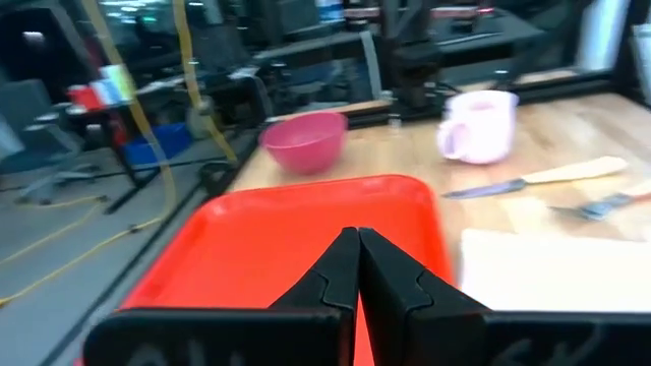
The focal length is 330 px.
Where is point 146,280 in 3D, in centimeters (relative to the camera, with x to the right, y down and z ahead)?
(-21.7, 11.3, 39.2)

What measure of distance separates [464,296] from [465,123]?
0.448 m

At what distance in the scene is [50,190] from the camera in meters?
2.912

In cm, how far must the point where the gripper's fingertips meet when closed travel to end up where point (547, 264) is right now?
29.6

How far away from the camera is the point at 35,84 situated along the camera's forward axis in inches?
100.40

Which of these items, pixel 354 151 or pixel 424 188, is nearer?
pixel 424 188

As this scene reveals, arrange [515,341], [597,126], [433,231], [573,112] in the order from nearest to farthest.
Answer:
[515,341]
[433,231]
[597,126]
[573,112]

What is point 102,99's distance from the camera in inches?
76.41

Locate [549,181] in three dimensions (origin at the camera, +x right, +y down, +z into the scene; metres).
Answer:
(0.287, -0.006, 0.424)

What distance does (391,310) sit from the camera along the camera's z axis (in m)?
0.069

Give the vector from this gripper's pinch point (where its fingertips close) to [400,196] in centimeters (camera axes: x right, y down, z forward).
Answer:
(9.0, -0.4, 35.2)

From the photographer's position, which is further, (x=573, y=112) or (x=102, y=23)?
(x=102, y=23)

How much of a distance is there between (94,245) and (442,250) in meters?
2.347

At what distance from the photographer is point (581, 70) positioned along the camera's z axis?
662mm

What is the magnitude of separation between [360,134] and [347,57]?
0.394m

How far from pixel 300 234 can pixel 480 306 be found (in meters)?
0.391

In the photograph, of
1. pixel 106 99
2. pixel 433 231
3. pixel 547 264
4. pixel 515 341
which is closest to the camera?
pixel 515 341

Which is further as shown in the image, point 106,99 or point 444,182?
point 106,99

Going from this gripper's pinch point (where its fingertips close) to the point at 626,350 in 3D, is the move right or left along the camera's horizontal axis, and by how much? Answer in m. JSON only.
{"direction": "right", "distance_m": 0.022}

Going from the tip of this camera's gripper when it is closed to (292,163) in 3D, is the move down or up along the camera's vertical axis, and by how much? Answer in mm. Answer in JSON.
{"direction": "up", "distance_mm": 56}

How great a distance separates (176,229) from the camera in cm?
200.1

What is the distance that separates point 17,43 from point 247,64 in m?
2.615

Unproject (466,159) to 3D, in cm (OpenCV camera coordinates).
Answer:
(20.8, -4.1, 49.5)

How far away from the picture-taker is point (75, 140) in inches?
109.72

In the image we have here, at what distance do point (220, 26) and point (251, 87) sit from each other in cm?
117.8

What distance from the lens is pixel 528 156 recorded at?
0.486m

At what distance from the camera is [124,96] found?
1929mm
